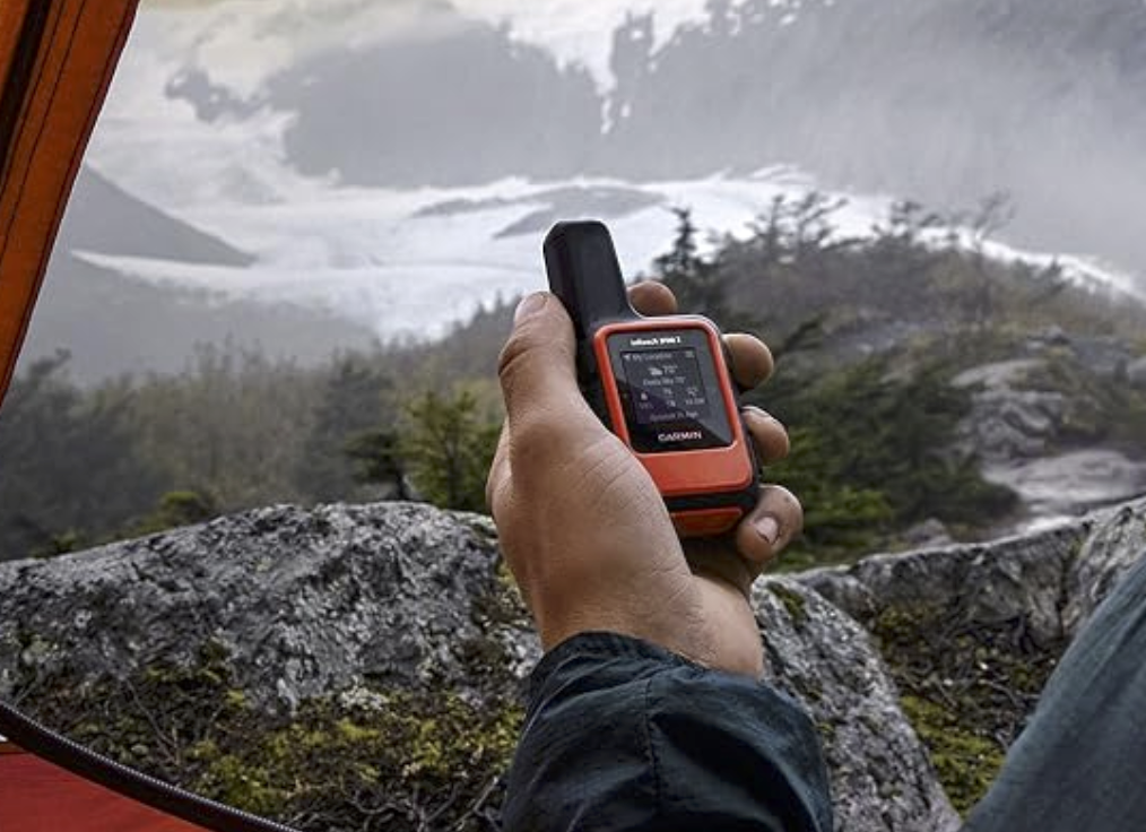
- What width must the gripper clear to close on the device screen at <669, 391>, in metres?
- Around 0.030 m, I'd say.
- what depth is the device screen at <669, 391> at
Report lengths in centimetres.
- About 52.6 cm.
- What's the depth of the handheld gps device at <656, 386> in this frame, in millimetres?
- About 523 mm.
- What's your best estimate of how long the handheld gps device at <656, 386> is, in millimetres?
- 99 mm or so.
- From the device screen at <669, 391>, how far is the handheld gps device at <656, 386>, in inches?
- About 0.2 in, straight-line.
